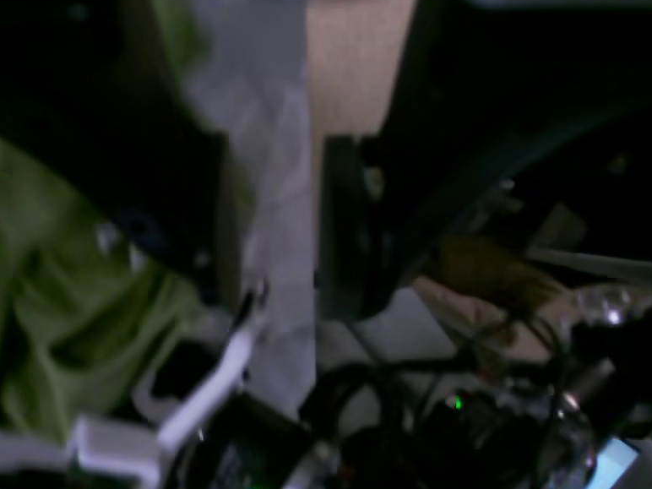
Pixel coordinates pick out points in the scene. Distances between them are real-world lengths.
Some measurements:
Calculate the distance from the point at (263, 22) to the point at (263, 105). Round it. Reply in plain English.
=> Around 2 in.
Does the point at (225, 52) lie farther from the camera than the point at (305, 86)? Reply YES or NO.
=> NO.
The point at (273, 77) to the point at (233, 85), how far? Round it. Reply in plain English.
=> They're about 1 in apart.
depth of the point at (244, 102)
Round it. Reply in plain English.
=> 11 in, roughly.
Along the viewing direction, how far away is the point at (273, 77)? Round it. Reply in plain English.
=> Approximately 11 in.
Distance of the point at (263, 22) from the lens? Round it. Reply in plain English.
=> I'd say 10 in.
